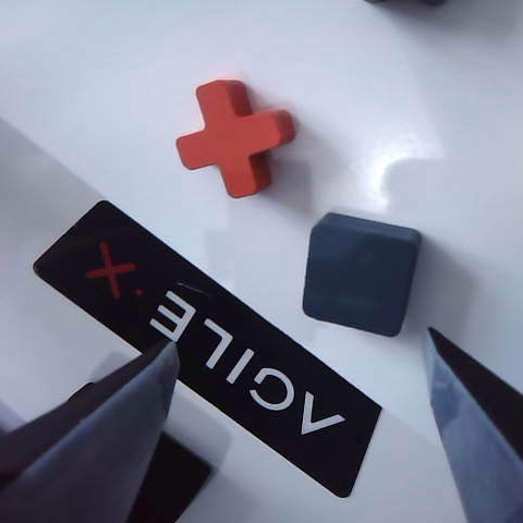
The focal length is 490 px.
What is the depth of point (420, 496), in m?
0.232
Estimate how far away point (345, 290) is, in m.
0.144
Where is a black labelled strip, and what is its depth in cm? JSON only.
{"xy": [207, 350], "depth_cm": 23.5}
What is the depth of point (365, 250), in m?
0.138
